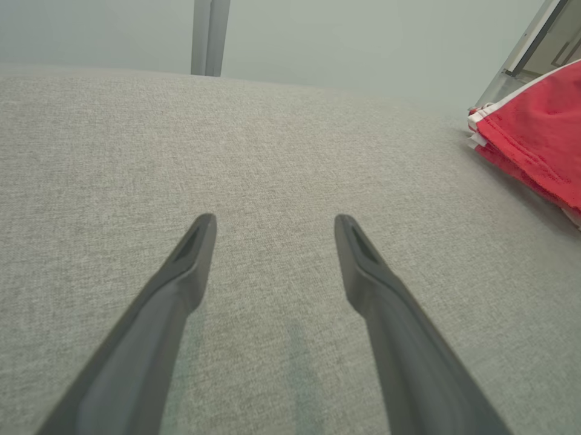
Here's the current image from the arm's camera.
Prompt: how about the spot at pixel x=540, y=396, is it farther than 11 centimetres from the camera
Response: yep

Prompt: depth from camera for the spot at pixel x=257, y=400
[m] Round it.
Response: 0.12

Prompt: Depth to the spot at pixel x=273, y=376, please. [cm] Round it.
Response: 12

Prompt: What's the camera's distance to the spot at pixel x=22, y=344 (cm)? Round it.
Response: 10

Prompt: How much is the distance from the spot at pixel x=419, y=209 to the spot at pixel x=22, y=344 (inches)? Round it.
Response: 10

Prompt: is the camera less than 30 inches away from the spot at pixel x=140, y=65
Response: yep

